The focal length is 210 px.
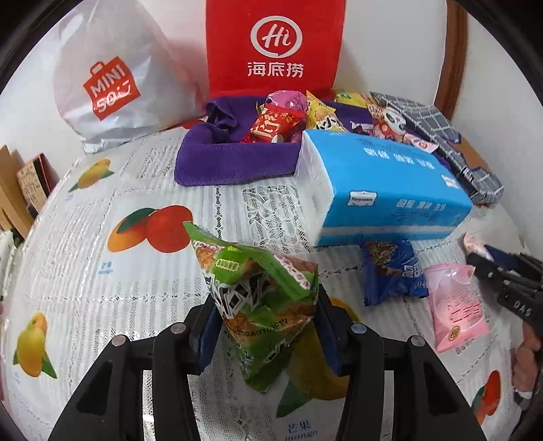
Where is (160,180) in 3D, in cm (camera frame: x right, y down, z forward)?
(-11.5, -6.0, 19.8)

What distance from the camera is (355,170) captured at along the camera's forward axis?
4.66 inches

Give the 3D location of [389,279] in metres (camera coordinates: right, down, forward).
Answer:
(0.080, 0.028, 0.118)

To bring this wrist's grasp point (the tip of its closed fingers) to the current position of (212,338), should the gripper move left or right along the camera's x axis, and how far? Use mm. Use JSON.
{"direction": "left", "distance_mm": 22}

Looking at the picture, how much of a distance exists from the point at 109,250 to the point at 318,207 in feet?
0.555

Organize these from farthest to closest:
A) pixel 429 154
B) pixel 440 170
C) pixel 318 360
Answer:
pixel 429 154
pixel 440 170
pixel 318 360

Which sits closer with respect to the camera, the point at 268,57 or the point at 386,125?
the point at 386,125

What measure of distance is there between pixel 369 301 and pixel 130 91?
0.385 m

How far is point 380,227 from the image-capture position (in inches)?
5.28

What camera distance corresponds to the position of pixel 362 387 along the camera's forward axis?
42 millimetres

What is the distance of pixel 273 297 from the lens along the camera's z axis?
0.077 m

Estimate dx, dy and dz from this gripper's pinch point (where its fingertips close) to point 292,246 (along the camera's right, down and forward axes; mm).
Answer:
(18, -27, 21)

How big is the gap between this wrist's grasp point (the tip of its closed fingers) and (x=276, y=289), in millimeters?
56

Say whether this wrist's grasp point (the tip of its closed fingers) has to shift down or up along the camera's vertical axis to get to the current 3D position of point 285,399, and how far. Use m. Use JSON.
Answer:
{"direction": "down", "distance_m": 0.050}

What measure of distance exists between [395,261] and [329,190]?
0.233 feet

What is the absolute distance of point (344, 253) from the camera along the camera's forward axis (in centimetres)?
14.8

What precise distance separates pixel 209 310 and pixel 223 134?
205 mm

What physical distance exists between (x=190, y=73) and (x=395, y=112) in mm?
342

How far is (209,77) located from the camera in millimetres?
266

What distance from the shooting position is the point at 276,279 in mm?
75

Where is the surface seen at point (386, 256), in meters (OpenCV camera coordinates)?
(0.083, 0.015, 0.129)

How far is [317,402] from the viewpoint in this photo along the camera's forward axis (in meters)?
0.081

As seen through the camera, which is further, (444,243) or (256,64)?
(256,64)

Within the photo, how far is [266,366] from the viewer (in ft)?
0.262

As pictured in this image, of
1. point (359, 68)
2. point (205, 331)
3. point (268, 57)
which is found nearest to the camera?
point (205, 331)

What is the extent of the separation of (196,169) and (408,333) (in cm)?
22.0
